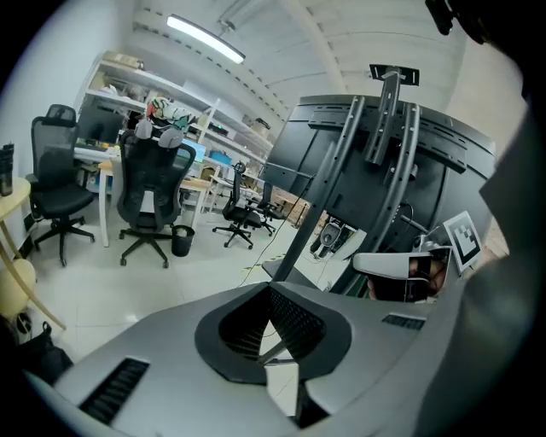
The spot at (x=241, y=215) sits 5.8 ft from the camera.
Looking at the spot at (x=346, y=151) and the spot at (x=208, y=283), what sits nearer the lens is the spot at (x=346, y=151).
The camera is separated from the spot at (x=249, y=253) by 6.0 ft.
